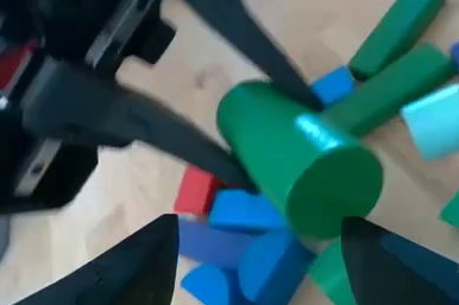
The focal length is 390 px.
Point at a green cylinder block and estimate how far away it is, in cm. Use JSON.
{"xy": [315, 170], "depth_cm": 9.6}
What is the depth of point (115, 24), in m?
0.146
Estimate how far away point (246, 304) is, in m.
0.210
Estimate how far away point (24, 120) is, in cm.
12.8
